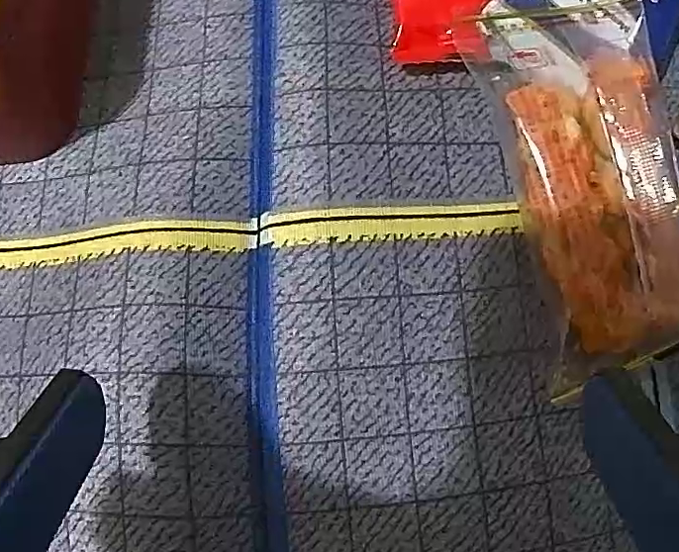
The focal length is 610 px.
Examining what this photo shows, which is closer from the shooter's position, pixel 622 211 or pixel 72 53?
pixel 622 211

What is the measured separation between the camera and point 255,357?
14.7 cm

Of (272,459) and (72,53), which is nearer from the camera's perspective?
(272,459)

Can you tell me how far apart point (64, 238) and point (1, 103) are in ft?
0.14

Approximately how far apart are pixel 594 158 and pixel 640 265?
28 millimetres

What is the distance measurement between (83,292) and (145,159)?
4.1 centimetres

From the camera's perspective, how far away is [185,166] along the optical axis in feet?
0.53

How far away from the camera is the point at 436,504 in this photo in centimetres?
13.8

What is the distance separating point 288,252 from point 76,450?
74mm

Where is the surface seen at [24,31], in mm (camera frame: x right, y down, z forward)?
(-81, -60, 132)

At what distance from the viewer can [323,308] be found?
5.92 inches

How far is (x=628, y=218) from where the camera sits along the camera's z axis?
0.13m

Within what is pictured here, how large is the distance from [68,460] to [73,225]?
81 millimetres

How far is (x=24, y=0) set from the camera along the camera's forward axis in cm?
13.0

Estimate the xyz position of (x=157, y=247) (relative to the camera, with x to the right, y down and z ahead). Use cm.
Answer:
(-4.7, -0.7, 15.4)

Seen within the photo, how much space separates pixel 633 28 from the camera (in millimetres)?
146

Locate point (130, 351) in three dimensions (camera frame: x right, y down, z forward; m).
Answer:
(-0.053, 0.020, 0.147)

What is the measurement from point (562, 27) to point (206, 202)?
4.20 inches

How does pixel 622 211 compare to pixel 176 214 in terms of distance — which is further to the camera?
pixel 176 214

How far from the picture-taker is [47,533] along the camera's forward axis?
86 millimetres

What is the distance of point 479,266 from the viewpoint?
15.5 cm
